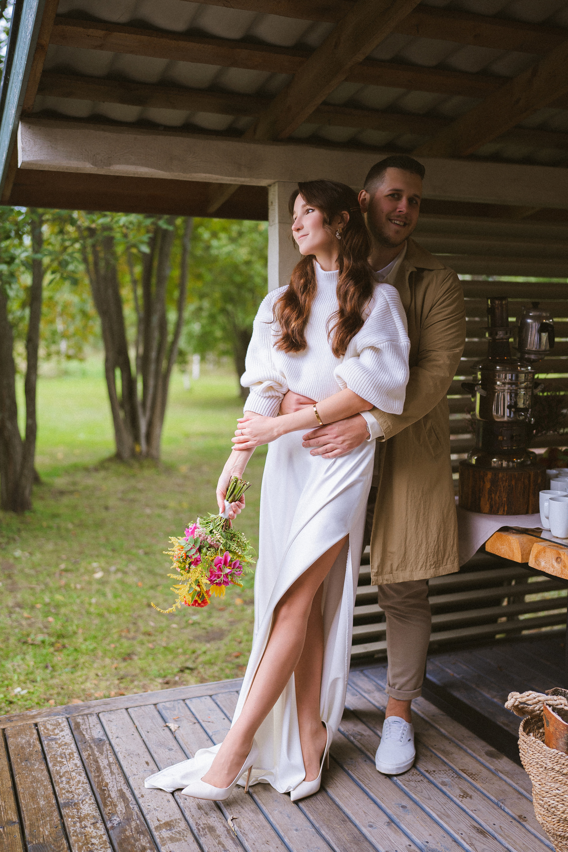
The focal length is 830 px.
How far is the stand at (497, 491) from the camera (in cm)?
266.6
